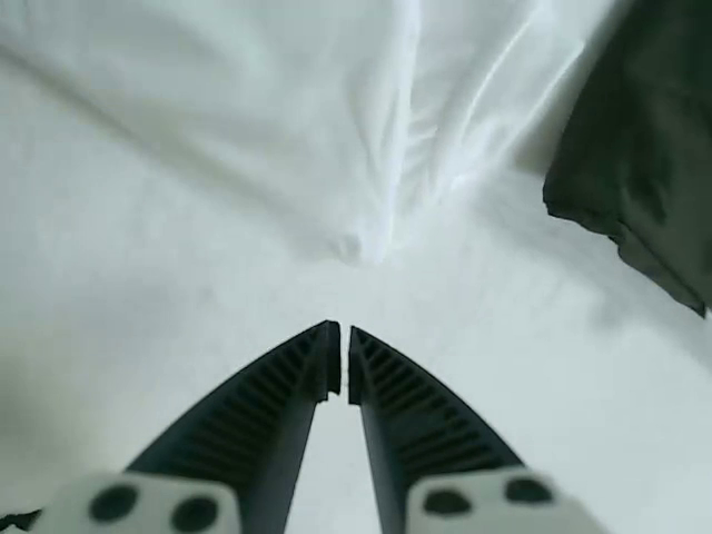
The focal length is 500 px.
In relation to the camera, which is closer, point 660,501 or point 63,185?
point 63,185

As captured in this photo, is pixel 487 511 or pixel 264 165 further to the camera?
pixel 264 165

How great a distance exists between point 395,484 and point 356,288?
0.116 meters

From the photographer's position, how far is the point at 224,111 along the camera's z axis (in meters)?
0.173

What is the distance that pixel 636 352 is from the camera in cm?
21.4

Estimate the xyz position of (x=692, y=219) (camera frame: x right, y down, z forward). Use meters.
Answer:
(0.106, -0.016, 0.164)

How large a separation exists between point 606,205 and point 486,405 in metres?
0.098

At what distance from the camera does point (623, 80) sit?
0.166 metres

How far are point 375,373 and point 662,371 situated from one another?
0.165 meters

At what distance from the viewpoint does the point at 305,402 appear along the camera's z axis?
11.0 cm

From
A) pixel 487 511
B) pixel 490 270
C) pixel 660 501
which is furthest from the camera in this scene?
pixel 660 501

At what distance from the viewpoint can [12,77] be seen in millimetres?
164

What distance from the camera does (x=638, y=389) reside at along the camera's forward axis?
0.219 metres

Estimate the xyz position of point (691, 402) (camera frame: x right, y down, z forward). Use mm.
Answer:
(144, 60, 224)

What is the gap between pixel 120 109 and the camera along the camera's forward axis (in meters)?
0.170

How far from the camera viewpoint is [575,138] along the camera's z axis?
173mm

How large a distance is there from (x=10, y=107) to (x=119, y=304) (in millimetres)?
75

